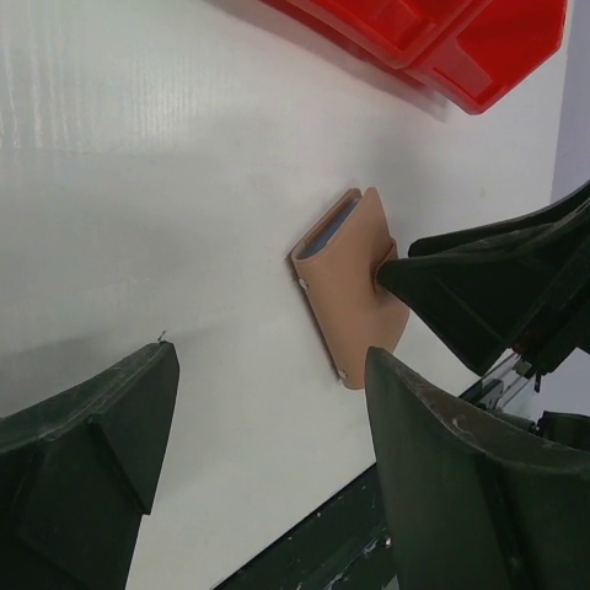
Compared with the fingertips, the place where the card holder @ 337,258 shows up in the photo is higher.
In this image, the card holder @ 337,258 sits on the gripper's right.
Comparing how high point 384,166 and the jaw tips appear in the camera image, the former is higher.
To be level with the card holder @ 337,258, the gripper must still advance 10.1 cm.
